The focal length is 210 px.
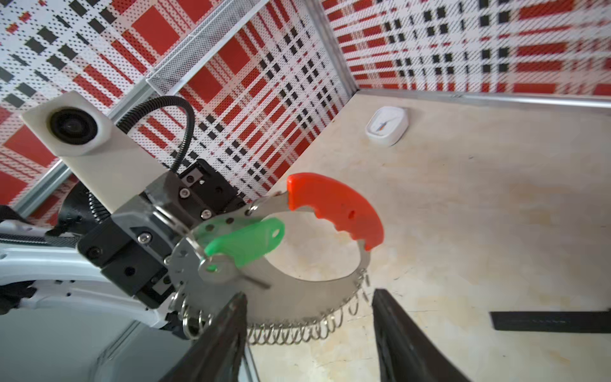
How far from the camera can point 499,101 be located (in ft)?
1.54

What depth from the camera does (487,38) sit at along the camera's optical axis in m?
0.44

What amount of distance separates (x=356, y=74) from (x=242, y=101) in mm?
429

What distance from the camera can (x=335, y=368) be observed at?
1.144 feet

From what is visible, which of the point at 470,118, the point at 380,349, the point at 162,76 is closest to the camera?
the point at 380,349

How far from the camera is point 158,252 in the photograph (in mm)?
142

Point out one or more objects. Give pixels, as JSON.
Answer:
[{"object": "grey keyring", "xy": [297, 297]}, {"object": "keys", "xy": [246, 243]}]

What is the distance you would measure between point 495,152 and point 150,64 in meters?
0.79

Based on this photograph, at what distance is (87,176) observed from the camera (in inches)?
5.73

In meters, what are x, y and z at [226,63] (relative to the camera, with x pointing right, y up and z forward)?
(-0.238, 0.332, 0.614)

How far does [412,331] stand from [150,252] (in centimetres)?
16.0

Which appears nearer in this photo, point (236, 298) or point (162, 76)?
point (236, 298)

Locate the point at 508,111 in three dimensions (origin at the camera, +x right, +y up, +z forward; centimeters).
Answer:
(40.2, 14.2, 43.2)

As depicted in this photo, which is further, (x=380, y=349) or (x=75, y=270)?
(x=75, y=270)

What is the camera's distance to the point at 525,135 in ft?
1.28

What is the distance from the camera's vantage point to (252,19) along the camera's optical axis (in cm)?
61.2

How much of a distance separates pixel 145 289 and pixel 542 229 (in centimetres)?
47.8

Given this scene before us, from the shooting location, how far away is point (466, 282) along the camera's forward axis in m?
0.32
